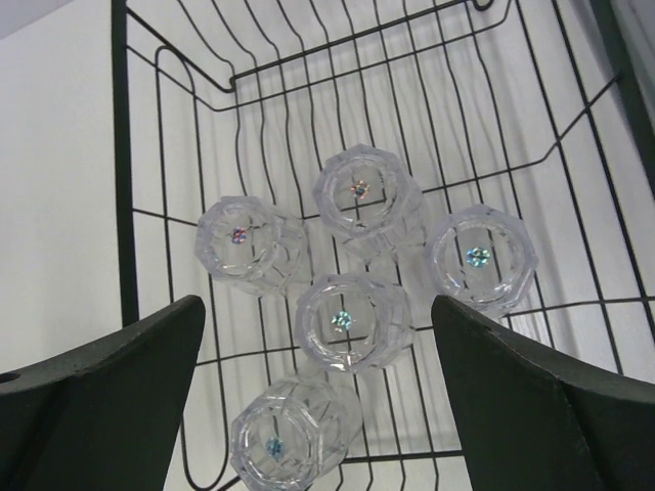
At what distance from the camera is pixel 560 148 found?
0.998 feet

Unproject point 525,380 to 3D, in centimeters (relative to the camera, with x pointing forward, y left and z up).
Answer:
(7.8, -3.9, -2.6)

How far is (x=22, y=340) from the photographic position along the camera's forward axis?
480 millimetres

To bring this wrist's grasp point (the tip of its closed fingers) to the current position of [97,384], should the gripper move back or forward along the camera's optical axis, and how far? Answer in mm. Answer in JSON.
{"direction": "back", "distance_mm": 66}

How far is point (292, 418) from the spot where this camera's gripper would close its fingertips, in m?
0.143

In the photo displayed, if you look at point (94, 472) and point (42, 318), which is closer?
point (94, 472)

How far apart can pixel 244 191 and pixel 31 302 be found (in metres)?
0.310

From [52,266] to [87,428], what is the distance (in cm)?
49.5

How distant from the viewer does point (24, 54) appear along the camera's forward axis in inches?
21.87

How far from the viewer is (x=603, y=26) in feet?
0.680

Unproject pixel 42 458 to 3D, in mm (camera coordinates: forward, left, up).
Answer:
(68, 48, -36)

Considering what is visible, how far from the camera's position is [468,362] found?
0.111m

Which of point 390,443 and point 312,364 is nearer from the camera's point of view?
point 390,443

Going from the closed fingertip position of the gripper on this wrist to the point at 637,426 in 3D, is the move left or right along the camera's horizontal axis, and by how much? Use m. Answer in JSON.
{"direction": "right", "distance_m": 0.042}

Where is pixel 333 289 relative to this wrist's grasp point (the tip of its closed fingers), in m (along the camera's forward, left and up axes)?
(0.119, -0.008, -0.007)

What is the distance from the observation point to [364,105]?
39.1 centimetres

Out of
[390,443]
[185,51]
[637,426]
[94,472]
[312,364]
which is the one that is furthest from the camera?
[185,51]

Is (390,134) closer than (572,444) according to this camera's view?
No

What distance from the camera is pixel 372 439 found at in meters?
0.345

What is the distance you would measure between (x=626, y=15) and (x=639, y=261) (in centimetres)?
20.6

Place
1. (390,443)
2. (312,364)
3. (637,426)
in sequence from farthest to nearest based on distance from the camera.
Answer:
(312,364)
(390,443)
(637,426)

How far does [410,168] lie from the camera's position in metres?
0.370

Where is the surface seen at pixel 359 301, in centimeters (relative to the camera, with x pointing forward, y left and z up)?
(26.1, -2.1, -3.4)

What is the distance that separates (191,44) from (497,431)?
51.2cm

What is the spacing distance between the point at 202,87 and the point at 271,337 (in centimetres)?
29.3

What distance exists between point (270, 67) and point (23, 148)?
1.194 ft

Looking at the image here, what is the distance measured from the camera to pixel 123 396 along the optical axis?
9.3 cm
